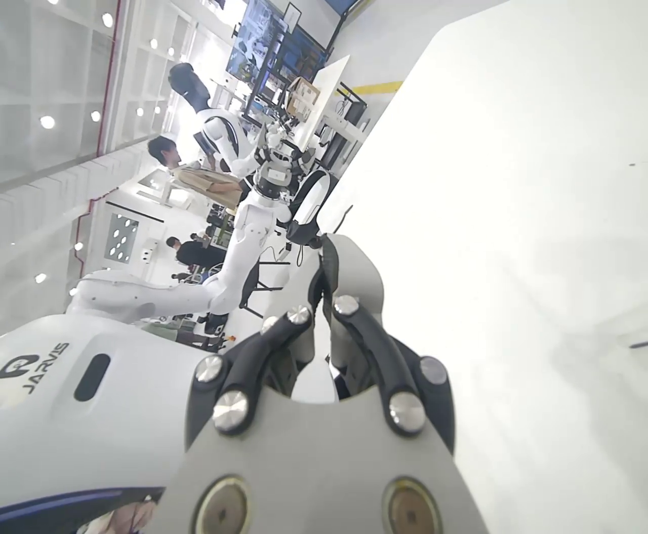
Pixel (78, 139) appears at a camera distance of 409 cm.
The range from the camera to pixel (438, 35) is 55 cm.
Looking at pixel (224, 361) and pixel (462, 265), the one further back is pixel (462, 265).
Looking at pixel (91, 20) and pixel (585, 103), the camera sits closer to pixel (585, 103).
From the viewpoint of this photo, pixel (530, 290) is 24 cm away.
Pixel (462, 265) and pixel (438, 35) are 61 cm apart.
